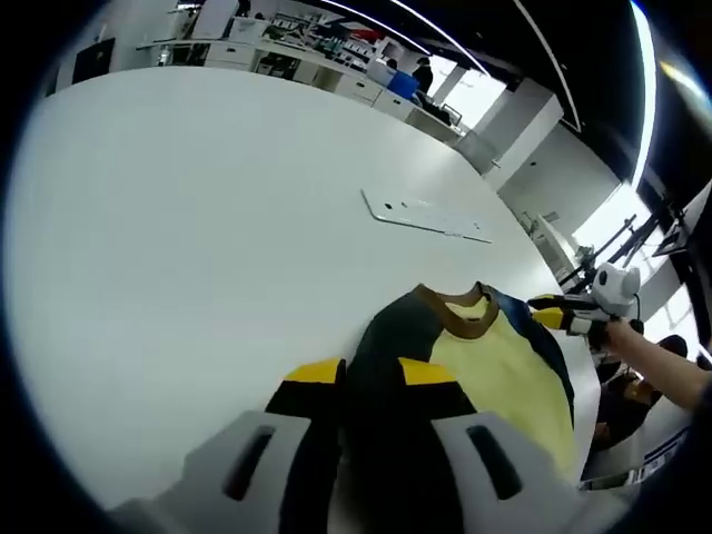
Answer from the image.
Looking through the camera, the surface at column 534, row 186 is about 3.75m away.
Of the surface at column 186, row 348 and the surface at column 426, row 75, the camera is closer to the surface at column 186, row 348.
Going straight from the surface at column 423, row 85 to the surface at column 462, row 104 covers 1.78m.
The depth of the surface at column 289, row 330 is 0.14m.
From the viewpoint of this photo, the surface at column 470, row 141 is 2.31m away.
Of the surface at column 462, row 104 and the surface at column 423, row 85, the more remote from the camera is the surface at column 462, row 104.
